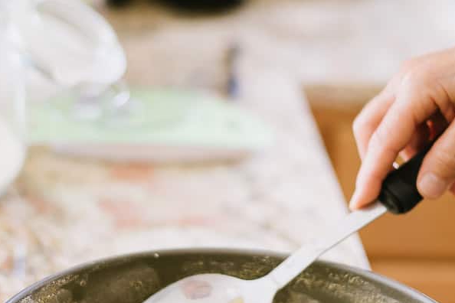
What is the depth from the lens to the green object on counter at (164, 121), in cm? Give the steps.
Edge pixels: (29, 129), (268, 129)
Real span across the view ≈ 35.3 cm
Apparent span = 268 - 29 = 239 px
Focal length ≈ 1000 px
Distance from the camera = focal length · real span / apparent span = 1000 · 35.3 / 239 = 147.7 cm
